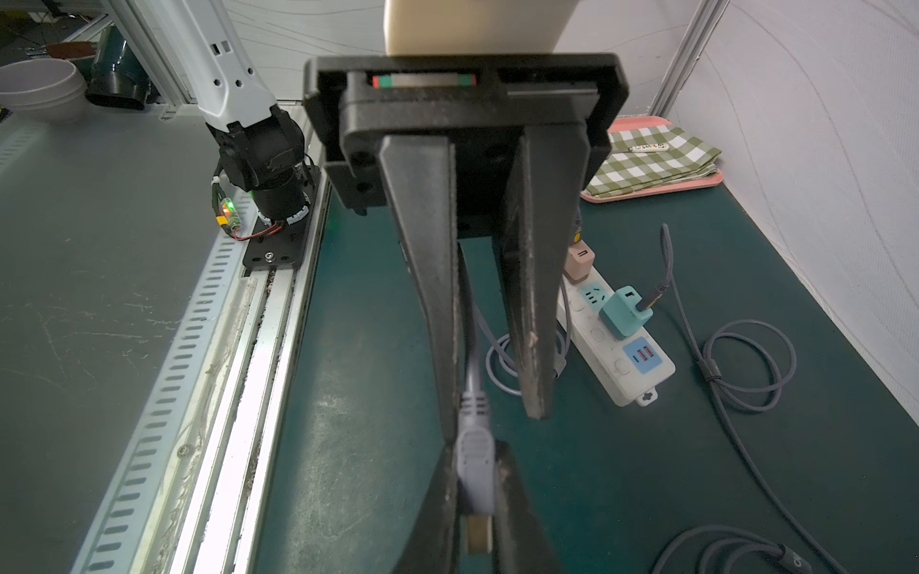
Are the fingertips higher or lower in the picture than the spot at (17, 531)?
The fingertips are higher in the picture.
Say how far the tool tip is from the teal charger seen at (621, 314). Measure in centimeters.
Straight-line range from the fingertips to the teal charger seen at (621, 314): 32.7 centimeters.
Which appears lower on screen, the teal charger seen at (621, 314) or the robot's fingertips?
In the picture, the robot's fingertips appear lower than the teal charger seen at (621, 314).
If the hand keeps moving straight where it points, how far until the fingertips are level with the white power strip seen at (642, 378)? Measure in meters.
Counting only the direction the gripper points, the white power strip seen at (642, 378) is ahead of the jaw tips by 0.220 meters.
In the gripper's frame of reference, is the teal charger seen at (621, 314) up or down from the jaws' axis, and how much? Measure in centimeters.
For the arm to point straight at the teal charger seen at (621, 314), its up/down shift in the end effector's frame is 11.1 centimeters down.
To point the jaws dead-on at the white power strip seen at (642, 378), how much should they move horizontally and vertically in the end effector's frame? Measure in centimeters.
The in-plane displacement from the gripper axis to the white power strip seen at (642, 378) amounts to 19.1 centimeters right and 16.9 centimeters down.
